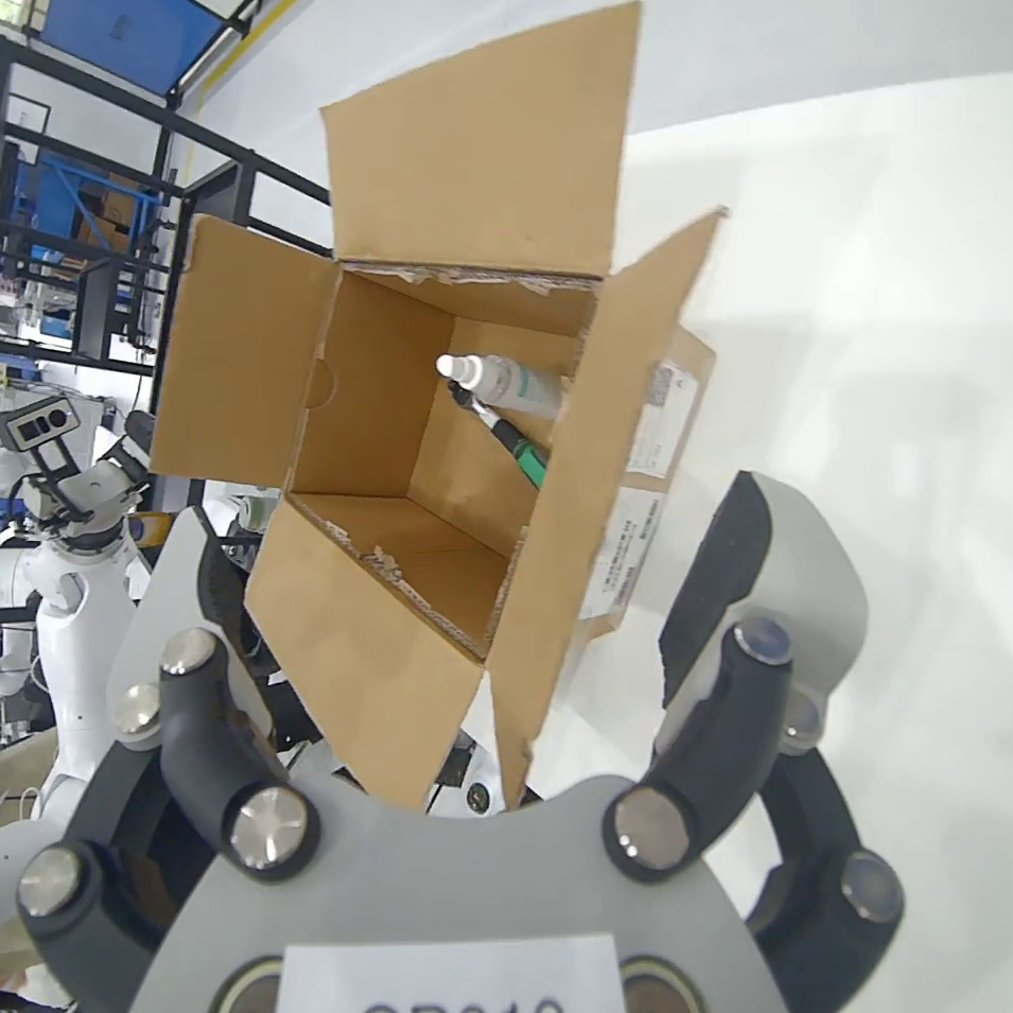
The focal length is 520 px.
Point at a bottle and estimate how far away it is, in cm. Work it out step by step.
Position in the image: (501, 383)
Opposite edges: (493, 408), (505, 357)
Size in pixels = √((505 − 493)² + (408 − 357)²) = 52 px
Actual size ≈ 4.1 cm
Distance = focal length × actual size / size in pixels = 520 × 4.1 / 52 = 41.0 cm
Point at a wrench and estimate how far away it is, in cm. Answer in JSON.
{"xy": [517, 449], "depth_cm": 47.0}
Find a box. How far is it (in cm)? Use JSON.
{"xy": [372, 403], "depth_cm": 55.0}
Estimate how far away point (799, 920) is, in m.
0.062
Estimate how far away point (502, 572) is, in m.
0.463
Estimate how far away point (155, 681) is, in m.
0.082
